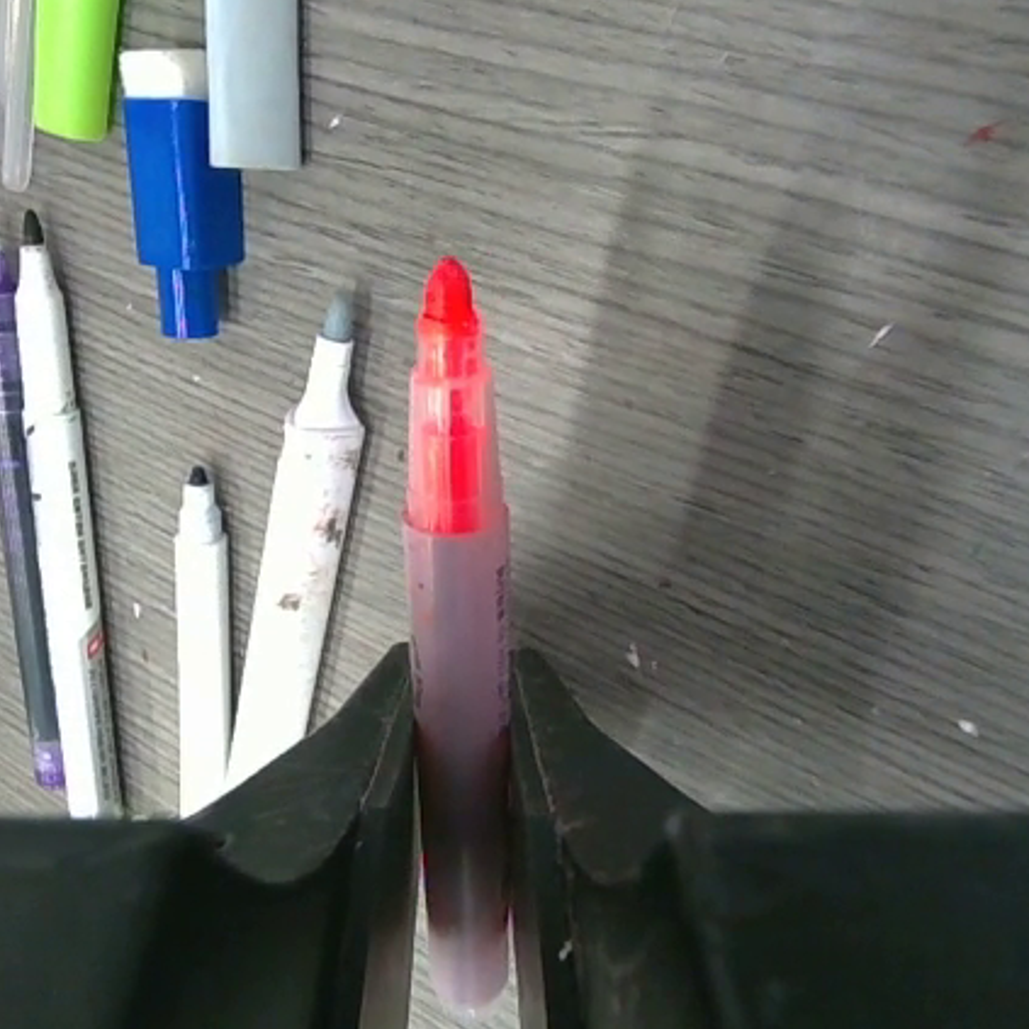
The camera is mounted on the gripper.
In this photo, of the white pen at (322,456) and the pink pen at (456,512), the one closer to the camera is the pink pen.
